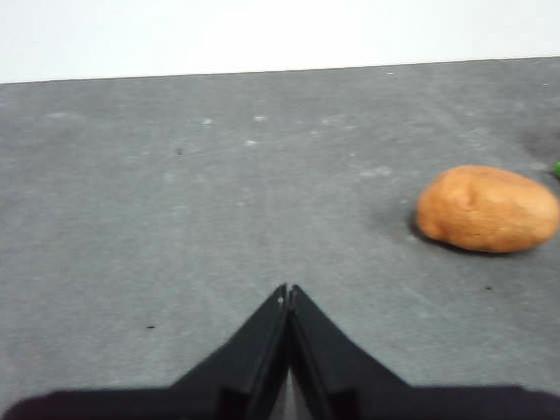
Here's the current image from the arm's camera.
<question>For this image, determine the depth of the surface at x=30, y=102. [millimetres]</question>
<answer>605 millimetres</answer>
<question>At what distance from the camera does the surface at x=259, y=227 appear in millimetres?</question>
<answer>362 millimetres</answer>
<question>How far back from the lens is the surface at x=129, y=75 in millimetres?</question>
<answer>685 millimetres</answer>
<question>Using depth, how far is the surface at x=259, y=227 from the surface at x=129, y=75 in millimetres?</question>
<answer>441 millimetres</answer>
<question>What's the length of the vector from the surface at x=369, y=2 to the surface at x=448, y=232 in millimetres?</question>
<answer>480 millimetres</answer>
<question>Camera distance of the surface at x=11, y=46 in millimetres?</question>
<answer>642 millimetres</answer>
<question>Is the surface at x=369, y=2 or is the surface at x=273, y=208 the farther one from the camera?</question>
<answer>The surface at x=369, y=2</answer>
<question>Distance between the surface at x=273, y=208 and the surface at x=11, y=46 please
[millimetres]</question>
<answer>503 millimetres</answer>
